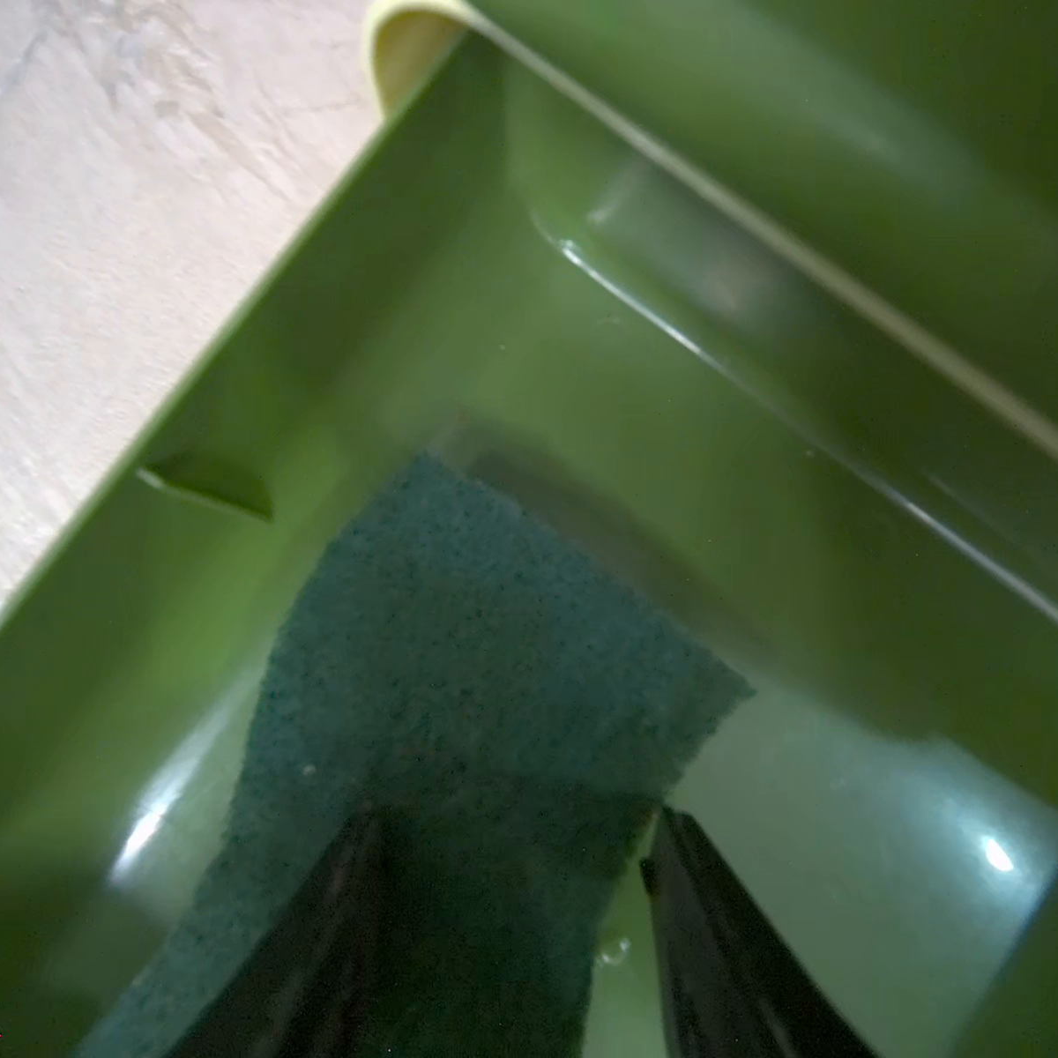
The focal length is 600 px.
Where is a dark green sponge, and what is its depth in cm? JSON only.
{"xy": [489, 696], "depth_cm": 10.2}
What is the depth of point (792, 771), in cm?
11.5
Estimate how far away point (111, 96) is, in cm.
13.9
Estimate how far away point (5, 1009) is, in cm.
10.7
